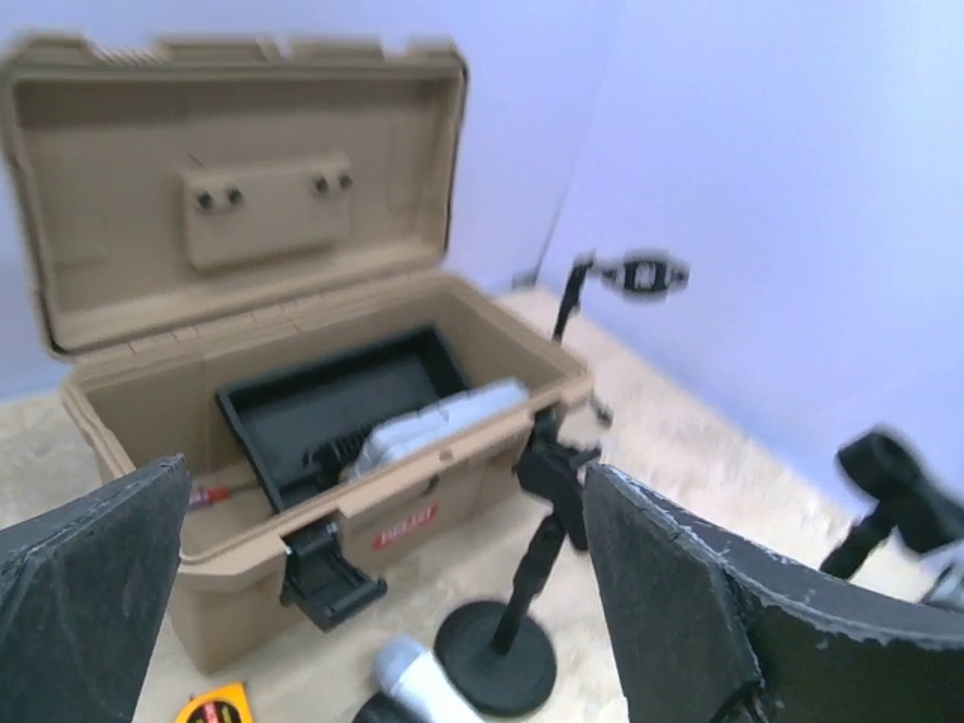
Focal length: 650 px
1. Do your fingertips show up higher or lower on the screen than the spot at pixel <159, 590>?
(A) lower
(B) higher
B
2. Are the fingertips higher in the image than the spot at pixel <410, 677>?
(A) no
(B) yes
B
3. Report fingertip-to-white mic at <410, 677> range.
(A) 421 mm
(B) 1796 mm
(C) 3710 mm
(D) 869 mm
A
